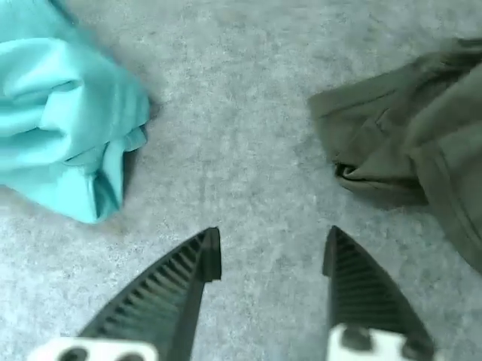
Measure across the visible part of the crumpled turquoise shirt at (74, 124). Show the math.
Physical size ≈ 14.8 cm
Opposite edges: (74, 22), (74, 218)
Size in pixels = 218 - 22 = 196 px
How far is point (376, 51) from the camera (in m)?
0.268
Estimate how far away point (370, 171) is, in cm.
24.7
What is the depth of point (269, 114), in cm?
27.2
